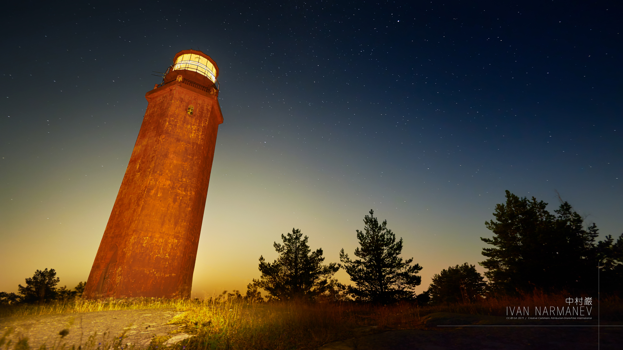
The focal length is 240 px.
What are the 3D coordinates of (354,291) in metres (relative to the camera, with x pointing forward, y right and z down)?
(19.95, 3.49, 9.56)

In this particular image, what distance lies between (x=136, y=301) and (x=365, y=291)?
51.3ft

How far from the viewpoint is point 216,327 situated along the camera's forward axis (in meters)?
5.37

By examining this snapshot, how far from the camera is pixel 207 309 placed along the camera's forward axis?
23.2 ft

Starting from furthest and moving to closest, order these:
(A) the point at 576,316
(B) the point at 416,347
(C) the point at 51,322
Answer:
(A) the point at 576,316, (C) the point at 51,322, (B) the point at 416,347

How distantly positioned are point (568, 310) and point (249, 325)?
10714 mm

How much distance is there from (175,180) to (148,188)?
48.4 inches

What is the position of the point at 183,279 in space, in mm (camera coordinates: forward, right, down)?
(11625, -6107, 4991)

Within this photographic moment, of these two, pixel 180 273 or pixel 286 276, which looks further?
pixel 286 276

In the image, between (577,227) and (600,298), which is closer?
(600,298)

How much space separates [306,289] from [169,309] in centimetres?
1429

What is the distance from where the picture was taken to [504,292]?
62.0 ft

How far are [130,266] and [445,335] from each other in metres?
11.8

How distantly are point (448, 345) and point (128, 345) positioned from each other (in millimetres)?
5442

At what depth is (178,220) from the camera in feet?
39.1

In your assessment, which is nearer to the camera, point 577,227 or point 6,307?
point 6,307

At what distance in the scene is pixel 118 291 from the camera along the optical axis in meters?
10.0

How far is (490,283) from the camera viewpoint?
1027 inches

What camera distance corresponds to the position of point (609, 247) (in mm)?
21266

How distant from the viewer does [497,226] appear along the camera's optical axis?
2142 cm

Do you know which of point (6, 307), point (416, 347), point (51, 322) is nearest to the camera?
point (416, 347)

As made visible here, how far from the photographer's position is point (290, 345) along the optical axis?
4945mm

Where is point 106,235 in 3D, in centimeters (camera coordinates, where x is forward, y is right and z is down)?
(1152, -970, 288)
